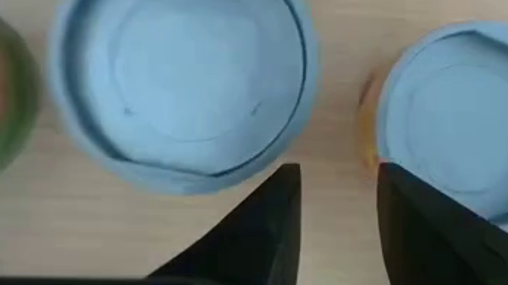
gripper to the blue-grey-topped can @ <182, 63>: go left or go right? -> Left for the blue-grey-topped can @ <182, 63>.
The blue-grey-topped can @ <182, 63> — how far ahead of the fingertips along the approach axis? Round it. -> Still 2 cm.
